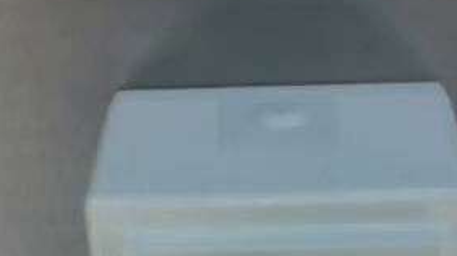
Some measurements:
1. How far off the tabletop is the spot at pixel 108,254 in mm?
It's 48 mm up.
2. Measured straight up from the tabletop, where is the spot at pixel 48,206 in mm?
It's 0 mm up.
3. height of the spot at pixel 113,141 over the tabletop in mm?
It's 24 mm up.
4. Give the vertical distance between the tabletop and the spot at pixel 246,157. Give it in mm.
Its height is 31 mm.
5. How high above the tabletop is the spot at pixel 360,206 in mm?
It's 45 mm up.
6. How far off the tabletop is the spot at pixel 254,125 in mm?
Its height is 18 mm.
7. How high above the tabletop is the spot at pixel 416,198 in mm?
It's 44 mm up.
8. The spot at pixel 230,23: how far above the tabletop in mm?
It's 0 mm up.
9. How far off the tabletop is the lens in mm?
The camera is at 180 mm.
